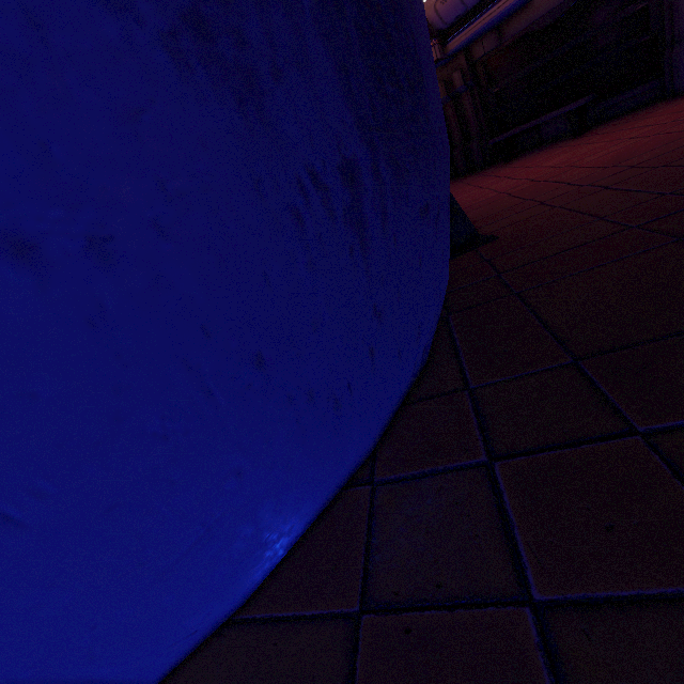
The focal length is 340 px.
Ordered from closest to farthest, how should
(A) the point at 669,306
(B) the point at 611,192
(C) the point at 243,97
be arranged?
(C) the point at 243,97, (A) the point at 669,306, (B) the point at 611,192

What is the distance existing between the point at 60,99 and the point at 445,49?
11365 millimetres

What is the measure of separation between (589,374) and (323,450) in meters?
1.08

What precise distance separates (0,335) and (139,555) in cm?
54

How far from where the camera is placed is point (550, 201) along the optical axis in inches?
149

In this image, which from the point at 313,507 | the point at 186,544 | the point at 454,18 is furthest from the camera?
the point at 454,18

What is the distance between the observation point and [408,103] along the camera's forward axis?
4.09 feet

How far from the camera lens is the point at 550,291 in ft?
6.72

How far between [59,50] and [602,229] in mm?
3114

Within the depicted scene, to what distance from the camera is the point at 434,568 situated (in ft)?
3.16

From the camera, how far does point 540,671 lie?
27.6 inches

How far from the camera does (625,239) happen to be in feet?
7.27

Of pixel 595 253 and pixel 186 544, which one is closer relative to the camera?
pixel 186 544

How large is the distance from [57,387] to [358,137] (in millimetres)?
946

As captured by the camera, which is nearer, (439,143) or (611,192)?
(439,143)

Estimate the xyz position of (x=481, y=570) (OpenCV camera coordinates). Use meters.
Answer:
(0.37, 0.61, 0.91)

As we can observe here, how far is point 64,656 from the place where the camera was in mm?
730

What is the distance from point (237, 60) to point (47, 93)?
13.9 inches

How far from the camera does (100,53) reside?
55 cm

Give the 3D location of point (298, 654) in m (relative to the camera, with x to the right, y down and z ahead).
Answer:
(-0.12, 0.84, 0.92)

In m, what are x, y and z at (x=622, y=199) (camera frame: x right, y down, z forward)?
(2.37, -1.20, 2.89)

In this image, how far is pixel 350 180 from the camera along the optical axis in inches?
37.7

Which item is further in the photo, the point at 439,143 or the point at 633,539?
the point at 439,143
